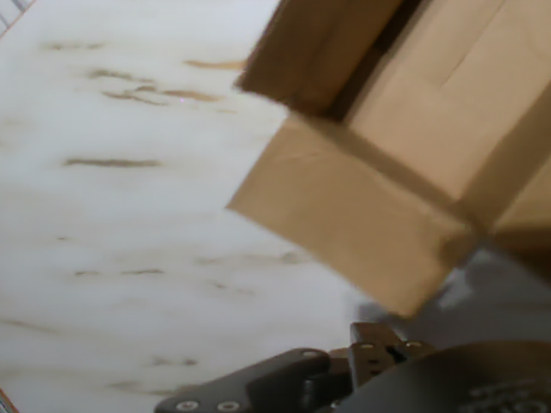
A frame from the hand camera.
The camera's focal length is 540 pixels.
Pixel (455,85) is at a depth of 15 inches.
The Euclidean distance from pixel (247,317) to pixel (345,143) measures 8 inches.
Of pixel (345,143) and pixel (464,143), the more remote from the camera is pixel (464,143).
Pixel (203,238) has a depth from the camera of 18 inches.
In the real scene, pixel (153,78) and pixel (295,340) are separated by 10 inches, point to point.
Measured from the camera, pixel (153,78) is 18 inches away.
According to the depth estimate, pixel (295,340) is 18 inches from the camera.
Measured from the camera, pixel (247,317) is 18 inches away.
